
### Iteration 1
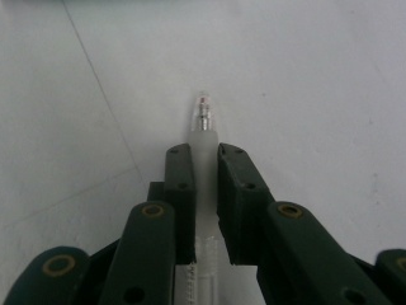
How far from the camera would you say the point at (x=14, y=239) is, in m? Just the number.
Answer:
0.104
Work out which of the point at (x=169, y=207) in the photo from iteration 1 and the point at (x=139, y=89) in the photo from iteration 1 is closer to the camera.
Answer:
point at (x=169, y=207) in the photo from iteration 1

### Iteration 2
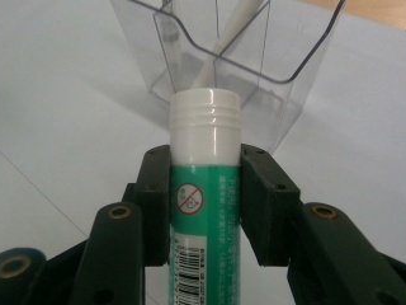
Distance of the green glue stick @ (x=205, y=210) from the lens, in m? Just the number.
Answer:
0.085
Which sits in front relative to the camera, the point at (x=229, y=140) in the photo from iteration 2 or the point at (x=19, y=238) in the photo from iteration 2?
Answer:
point at (x=229, y=140) in the photo from iteration 2
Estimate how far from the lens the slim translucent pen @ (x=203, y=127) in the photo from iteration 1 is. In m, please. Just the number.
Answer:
0.109
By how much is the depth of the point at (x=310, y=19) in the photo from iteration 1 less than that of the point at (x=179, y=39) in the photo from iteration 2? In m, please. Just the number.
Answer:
0.035
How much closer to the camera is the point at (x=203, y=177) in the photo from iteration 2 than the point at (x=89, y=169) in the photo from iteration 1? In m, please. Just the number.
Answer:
0.021
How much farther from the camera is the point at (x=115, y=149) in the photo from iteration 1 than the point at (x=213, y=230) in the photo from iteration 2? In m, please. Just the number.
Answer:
0.027
